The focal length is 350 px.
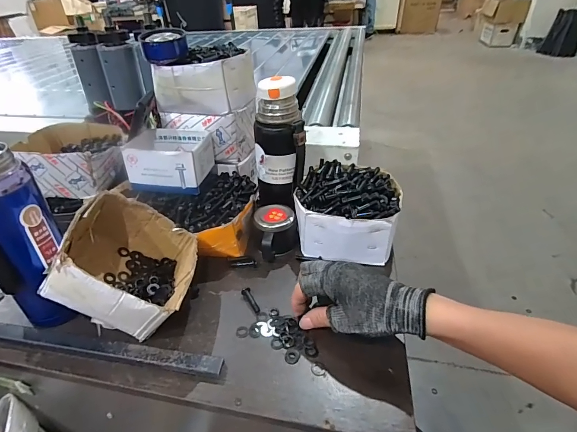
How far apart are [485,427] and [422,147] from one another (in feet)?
5.880

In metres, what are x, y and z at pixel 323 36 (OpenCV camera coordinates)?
(0.191, -1.015, 1.973)

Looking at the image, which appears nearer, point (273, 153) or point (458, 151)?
point (273, 153)

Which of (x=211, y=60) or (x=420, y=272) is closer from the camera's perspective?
(x=211, y=60)

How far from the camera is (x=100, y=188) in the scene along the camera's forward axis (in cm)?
55.3

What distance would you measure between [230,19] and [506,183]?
182.3 cm

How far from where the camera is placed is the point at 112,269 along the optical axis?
1.441 feet

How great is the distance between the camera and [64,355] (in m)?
0.386

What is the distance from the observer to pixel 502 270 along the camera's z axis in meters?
1.369

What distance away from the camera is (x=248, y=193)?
539 mm

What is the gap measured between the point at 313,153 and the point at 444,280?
3.253ft

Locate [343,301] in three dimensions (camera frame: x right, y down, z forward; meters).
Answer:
(0.056, 0.090, 0.368)

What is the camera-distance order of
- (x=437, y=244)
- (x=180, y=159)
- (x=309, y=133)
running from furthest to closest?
(x=437, y=244) > (x=309, y=133) > (x=180, y=159)

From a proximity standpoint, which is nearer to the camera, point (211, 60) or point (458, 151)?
point (211, 60)

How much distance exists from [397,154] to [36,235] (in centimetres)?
221.9

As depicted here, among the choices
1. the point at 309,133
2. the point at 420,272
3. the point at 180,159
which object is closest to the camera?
the point at 180,159

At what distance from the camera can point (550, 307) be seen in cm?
128.3

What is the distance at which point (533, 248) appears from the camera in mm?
1548

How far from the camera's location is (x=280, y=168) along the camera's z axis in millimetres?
533

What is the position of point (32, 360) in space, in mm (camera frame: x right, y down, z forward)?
(-301, 170, 382)

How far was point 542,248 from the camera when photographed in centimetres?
153.1

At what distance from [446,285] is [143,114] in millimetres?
1303

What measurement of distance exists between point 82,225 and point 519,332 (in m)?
0.502
